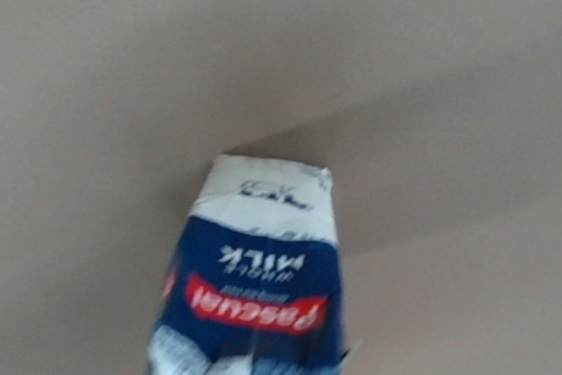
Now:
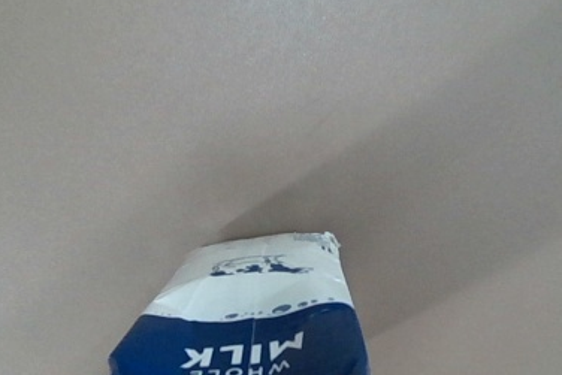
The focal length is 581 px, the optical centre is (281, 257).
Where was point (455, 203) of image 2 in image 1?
[429, 166]
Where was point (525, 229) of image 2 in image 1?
[477, 198]
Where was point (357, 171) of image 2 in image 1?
[360, 123]
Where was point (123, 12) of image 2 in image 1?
out of view
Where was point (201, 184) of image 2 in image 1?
[231, 106]
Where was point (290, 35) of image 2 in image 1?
out of view
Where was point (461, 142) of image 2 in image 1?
[447, 120]
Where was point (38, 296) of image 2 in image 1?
[75, 167]
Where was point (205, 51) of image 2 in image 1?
out of view
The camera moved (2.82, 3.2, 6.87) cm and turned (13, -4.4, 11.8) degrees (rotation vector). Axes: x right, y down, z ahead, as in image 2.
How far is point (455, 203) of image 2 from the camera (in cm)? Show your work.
Same point in image 1: (429, 166)
Lens distortion: small
Without the rotation = (429, 166) rotated by (-13, 4.4, -11.8) degrees = (466, 264)
Disparity in y = 264 − 203 = 61 px
Pixels from centre = 264 − 257 = 7 px
Depth = (focal length × move down − pixels from centre × move ahead) / disparity = (581 × 3.2 − 7 × 6.87) / 61 = (1859.2 − 48.09) / 61 = 1811.11 / 61 = 29.7 cm
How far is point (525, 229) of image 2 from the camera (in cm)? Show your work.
Same point in image 1: (477, 198)
Lens distortion: small
Without the rotation = (477, 198) rotated by (-13, 4.4, -11.8) degrees = (524, 285)
Disparity in y = 285 − 229 = 56 px
Pixels from centre = 285 − 257 = 28 px
Depth = (focal length × move down − pixels from centre × move ahead) / disparity = (581 × 3.2 − 28 × 6.87) / 56 = (1859.2 − 192.36) / 56 = 1666.84 / 56 = 29.8 cm
